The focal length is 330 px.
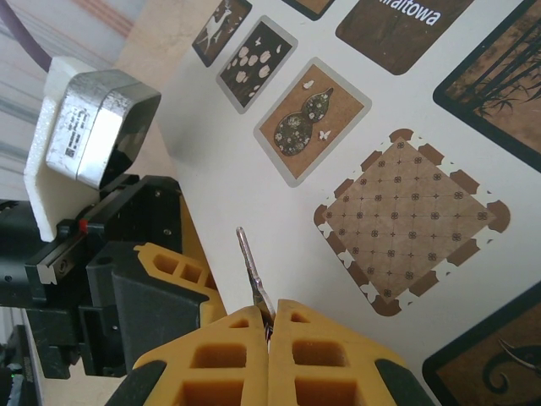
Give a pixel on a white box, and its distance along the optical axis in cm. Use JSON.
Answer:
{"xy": [244, 160], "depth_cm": 13.7}

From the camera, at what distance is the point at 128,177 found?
0.678 feet

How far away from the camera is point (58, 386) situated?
0.362 m

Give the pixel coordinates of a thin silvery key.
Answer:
(247, 258)

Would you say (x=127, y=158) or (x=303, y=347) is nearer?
(x=303, y=347)

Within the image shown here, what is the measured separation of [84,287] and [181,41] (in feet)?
1.223

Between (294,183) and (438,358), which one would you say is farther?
(294,183)

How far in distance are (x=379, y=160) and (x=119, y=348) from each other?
138mm

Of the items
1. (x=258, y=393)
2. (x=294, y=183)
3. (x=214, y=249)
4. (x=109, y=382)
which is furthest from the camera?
(x=109, y=382)

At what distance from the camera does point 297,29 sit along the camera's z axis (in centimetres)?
14.0

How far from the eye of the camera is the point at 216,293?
134 mm

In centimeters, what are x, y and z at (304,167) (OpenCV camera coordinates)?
(1.2, -1.1, 10.9)

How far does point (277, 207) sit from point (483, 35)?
7.6 centimetres

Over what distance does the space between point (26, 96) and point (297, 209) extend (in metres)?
0.664

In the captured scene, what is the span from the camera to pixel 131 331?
134 millimetres

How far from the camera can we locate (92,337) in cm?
14.5

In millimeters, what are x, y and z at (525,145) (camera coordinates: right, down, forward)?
(59, -13, 75)

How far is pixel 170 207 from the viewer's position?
0.197 metres

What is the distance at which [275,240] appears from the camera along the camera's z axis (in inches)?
4.31
